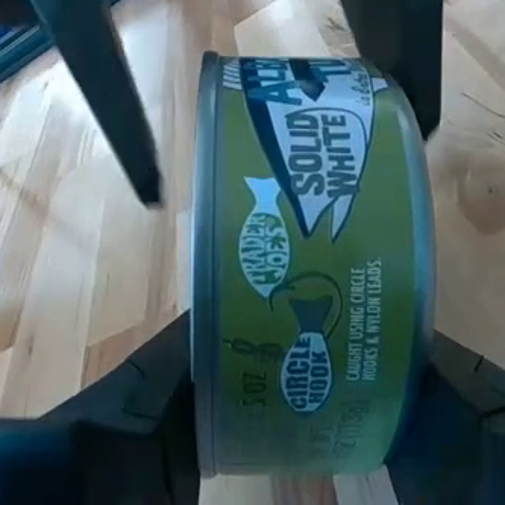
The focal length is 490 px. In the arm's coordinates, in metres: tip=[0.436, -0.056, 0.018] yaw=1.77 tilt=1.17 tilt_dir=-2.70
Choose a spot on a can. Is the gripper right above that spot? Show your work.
Can: at (314, 222)
Going straight down, the gripper lands at: (347, 381)
Offset right in the image: about 0.021 m, after correcting for the viewing angle (in raw pixels, the point is left of the landing spot)
Offset up in the image: about -0.012 m, after correcting for the viewing angle (in raw pixels, the point is above the landing spot)
Image right, in the arm's axes = (cos(yaw), sin(yaw)) = (cos(1.77), sin(1.77)) = (-0.198, 0.980)
Image up, in the arm's axes = (-sin(yaw), cos(yaw)) = (-0.980, -0.198)
Move = offset right * image right + offset up * image up = 0.021 * (-0.198, 0.980) + (-0.012) * (-0.980, -0.198) = (0.008, 0.023) m
Goal = tip + move = (0.436, -0.056) + (0.008, 0.023) = (0.444, -0.033) m
Distance to move = sqrt(0.008^2 + 0.023^2) = 0.024 m
Lined up (within 0.02 m)? 0.024 >= 0.02, so no
